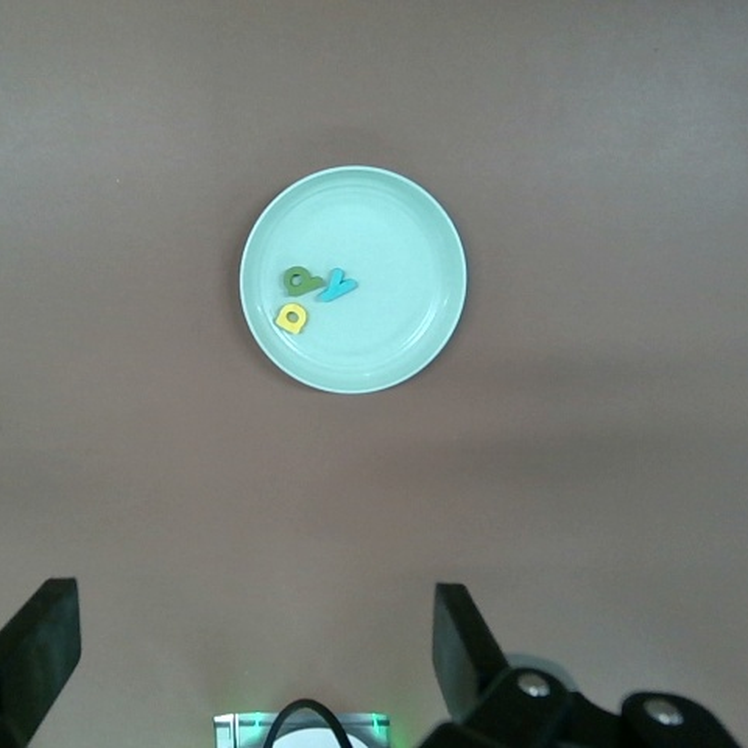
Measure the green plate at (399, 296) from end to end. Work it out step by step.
Physical size ≈ 20.0 cm
Edge pixels: (352, 165), (352, 393)
Apparent size = 393 - 165 = 228 px
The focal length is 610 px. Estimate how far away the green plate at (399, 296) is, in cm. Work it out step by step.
Distance = focal length * physical size / apparent size = 610 * 20.0 / 228 = 53.5 cm
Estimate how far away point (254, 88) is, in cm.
51.5
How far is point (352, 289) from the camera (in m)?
0.550
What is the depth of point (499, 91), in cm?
51.5
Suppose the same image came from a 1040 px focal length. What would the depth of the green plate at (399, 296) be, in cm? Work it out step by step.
Distance = focal length * physical size / apparent size = 1040 * 20.0 / 228 = 91.2 cm
